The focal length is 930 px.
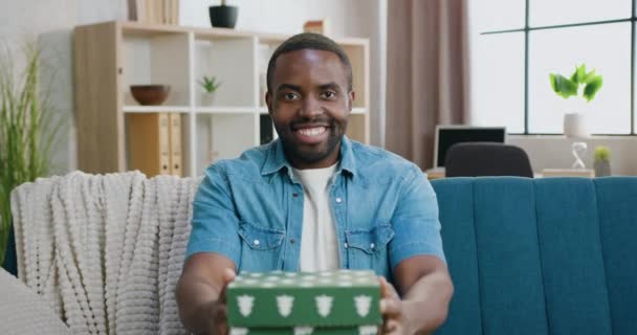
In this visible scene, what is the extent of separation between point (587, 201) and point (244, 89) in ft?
9.56

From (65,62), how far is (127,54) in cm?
35

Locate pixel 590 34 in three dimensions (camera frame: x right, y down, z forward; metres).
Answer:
(1.61, -0.79, 5.49)

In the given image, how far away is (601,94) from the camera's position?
218 inches

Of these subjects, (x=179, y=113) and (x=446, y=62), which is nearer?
(x=179, y=113)

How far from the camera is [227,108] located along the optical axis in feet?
15.1

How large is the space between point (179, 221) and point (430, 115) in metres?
3.97

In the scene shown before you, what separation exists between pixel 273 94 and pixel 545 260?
695mm

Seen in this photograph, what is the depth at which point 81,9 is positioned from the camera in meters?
4.34

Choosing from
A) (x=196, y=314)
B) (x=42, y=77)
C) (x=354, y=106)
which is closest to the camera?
(x=196, y=314)

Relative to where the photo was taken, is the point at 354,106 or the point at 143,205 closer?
the point at 143,205

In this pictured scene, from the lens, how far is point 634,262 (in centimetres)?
199

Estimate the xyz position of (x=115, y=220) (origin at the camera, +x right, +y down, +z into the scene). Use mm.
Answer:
(-436, 114, 1990)

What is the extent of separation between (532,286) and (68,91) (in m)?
2.86

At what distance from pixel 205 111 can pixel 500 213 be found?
2.70 meters

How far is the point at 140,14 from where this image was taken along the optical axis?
14.3ft

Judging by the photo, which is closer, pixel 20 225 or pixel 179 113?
pixel 20 225

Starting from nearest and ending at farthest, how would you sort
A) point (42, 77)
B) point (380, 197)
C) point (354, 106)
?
point (380, 197), point (42, 77), point (354, 106)

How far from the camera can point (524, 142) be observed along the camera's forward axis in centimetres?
556

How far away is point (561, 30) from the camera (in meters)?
5.59

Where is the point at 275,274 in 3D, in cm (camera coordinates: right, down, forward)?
(-6, 15, 125)

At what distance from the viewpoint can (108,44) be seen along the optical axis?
407 centimetres

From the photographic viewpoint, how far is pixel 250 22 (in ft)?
17.0
